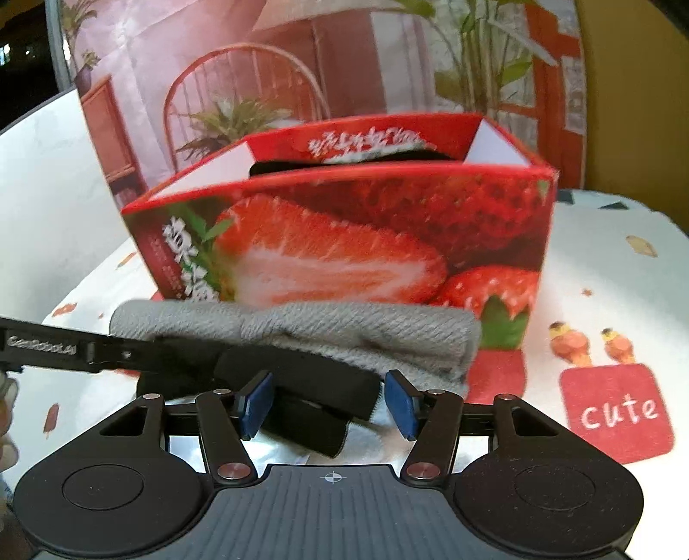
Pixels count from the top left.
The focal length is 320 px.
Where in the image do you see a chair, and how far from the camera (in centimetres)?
(259, 86), 52 cm
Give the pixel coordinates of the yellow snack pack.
Not visible
